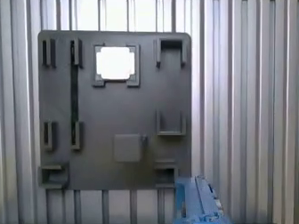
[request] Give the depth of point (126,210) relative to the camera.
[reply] around 49.1 centimetres
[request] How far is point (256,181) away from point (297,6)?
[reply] around 25.8 centimetres
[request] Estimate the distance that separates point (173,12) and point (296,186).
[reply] around 30.5 centimetres
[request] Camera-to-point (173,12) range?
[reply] around 50.0 centimetres
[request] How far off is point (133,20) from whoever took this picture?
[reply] around 50.1 centimetres
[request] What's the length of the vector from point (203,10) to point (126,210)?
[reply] around 30.1 centimetres
